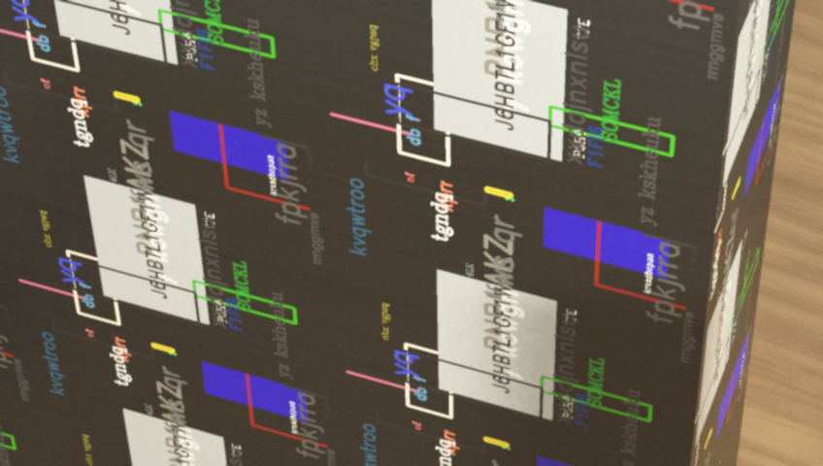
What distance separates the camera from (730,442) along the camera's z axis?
21.75 inches

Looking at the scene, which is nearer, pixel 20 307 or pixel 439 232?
pixel 439 232

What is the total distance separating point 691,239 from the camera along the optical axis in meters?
0.448

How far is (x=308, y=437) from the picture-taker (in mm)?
535

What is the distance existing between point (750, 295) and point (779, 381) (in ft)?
0.580

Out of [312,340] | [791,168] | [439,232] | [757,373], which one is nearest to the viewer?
[439,232]

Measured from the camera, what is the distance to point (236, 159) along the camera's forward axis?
47.7 cm

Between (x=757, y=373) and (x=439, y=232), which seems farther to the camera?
(x=757, y=373)

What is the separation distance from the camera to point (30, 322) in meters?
0.542

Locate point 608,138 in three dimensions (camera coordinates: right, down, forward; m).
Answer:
(0.034, -0.016, 0.437)

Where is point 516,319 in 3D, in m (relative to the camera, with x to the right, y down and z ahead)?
(0.020, 0.017, 0.482)

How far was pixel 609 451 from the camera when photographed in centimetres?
50.1

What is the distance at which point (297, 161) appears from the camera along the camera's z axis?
1.546 feet

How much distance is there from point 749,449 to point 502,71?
0.268 meters

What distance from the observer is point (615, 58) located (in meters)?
0.422

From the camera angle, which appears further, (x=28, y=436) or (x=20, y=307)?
(x=28, y=436)

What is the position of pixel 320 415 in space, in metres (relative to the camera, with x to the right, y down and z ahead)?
(-0.019, 0.038, 0.528)

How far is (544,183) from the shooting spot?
0.451 m

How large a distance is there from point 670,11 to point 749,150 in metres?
0.059

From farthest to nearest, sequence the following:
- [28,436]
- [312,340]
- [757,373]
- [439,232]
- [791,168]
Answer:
[791,168] → [757,373] → [28,436] → [312,340] → [439,232]

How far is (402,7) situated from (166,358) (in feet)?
0.429

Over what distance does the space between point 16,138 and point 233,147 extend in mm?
50

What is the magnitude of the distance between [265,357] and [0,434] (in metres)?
0.090
